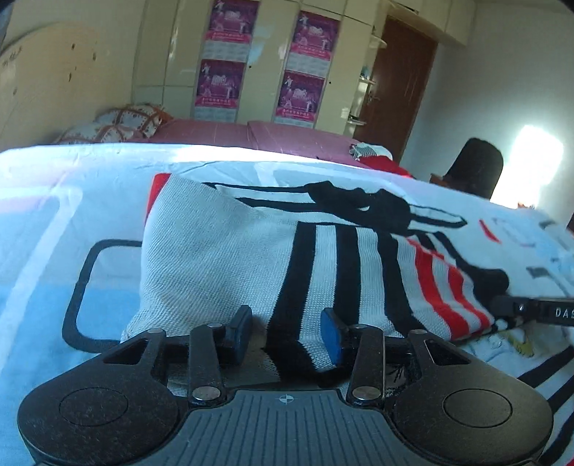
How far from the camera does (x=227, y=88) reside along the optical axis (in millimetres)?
2188

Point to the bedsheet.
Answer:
(50, 230)

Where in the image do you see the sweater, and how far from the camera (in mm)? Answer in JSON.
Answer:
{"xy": [228, 248], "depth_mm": 194}

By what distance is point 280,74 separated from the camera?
2208 millimetres

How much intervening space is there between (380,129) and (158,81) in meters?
2.612

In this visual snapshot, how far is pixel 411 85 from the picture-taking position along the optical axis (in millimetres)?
2890

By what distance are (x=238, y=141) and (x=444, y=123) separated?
105.64 inches

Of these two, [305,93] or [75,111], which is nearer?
[75,111]

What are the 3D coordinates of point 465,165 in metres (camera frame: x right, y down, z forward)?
(1.794, -0.712, 2.313)

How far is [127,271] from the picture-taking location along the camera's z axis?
6.89 inches

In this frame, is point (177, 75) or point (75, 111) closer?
point (75, 111)

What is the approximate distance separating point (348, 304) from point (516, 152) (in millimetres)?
3049

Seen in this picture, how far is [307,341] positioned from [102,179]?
294 millimetres

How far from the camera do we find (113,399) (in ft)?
0.160

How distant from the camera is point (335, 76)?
90.57 inches

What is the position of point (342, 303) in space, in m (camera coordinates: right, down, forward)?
(0.035, 0.043, 0.164)

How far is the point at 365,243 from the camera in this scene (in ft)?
0.721

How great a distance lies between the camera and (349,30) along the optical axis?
80.10 inches

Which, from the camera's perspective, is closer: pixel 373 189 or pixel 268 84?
pixel 373 189
